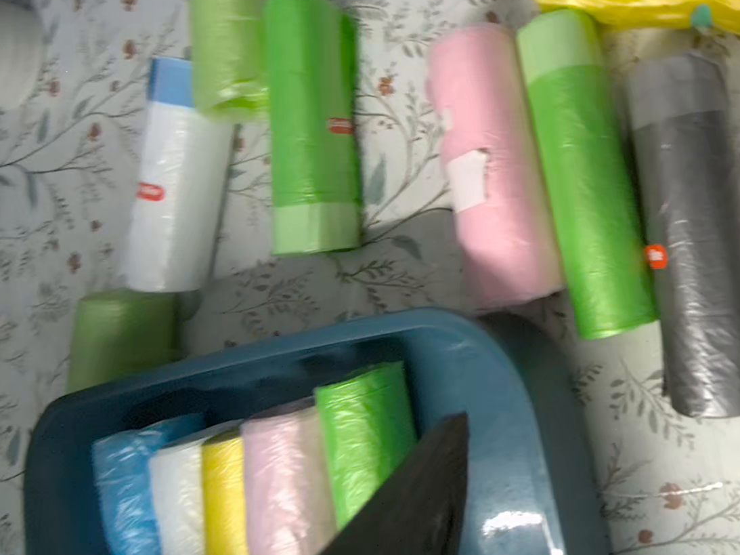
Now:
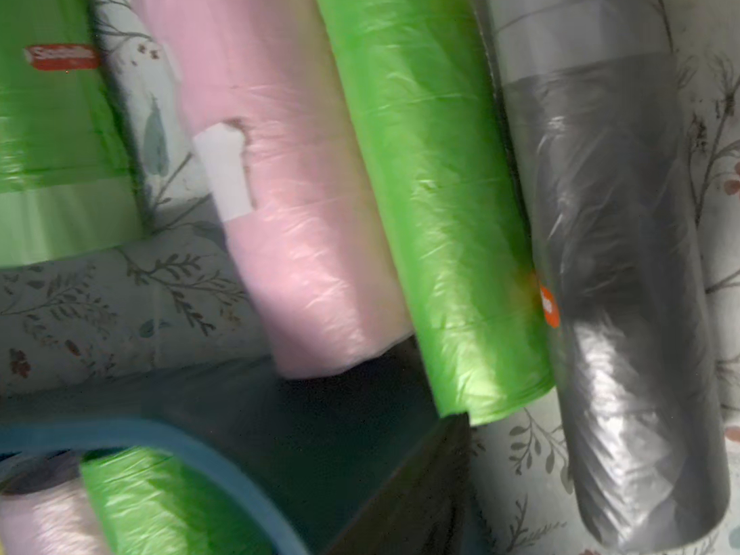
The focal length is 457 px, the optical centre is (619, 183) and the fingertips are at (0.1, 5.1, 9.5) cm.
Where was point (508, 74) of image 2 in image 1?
[637, 124]
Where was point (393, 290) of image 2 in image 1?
[554, 254]
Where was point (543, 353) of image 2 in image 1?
[651, 293]
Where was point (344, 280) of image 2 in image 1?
[530, 244]
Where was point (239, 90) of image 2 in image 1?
[486, 133]
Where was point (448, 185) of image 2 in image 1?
[599, 185]
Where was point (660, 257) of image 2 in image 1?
[727, 222]
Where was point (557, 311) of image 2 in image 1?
[664, 256]
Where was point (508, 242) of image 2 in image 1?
[631, 223]
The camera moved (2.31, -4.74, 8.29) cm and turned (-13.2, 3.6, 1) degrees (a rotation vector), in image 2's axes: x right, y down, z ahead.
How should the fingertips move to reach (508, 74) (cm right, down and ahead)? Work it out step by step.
In image 1: (637, 124)
Lens distortion: small
Without the rotation = (637, 124) rotated by (13.2, -3.6, -1) degrees = (606, 12)
Parallax in x = 606 − 508 = 98 px
Pixels from centre = 606 − 619 = -13 px
Depth = (focal length × move right − pixels from centre × move ahead) / parallax = (457 × 2.31 − (-13) × 8.29) / 98 = (1055.67 − (-107.77)) / 98 = 1163.44 / 98 = 11.9 cm
Right of the camera ≈ -2.9 cm
Down from the camera ≈ -2.6 cm
Offset = (right, down, depth) − fingertips = (-2.9, -2.6, 11.9) − (0.1, 5.1, 9.5) = (-3.0, -7.7, 2.4) cm
Between the fingers? no
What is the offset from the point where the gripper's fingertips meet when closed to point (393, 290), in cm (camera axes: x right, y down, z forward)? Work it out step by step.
In image 1: (554, 254)
Lens distortion: small
Without the rotation = (554, 254) rotated by (13.2, -3.6, -1) degrees = (525, 150)
Parallax in y = 150 − 290 = -140 px
Pixels from centre = 150 − 183 = -33 px
Depth = (focal length × move down − pixels from centre × move ahead) / parallax = (457 × (-4.74) − (-33) × 8.29) / (-140) = (-2166.18 − (-273.57)) / (-140) = -1892.61 / (-140) = 13.5 cm
Right of the camera ≈ -6.8 cm
Down from the camera ≈ 3.0 cm
Offset = (right, down, depth) − fingertips = (-6.8, 3.0, 13.5) − (0.1, 5.1, 9.5) = (-6.9, -2.1, 4.0) cm
Between the fingers? no
